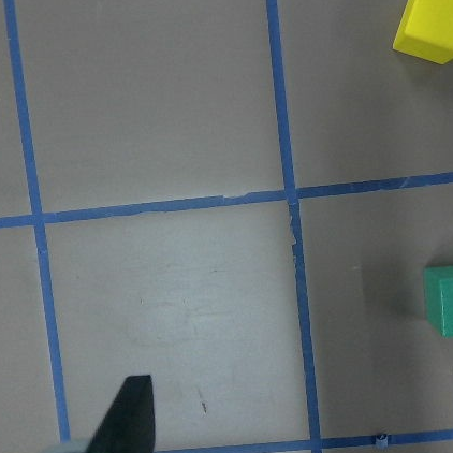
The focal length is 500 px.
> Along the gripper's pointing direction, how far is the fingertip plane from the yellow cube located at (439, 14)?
10.2 in in the pointing direction.
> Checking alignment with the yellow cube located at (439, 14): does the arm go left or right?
I'd say right.
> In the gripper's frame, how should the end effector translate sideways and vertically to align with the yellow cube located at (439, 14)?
Move 5.0 in to the right and 7.1 in up.
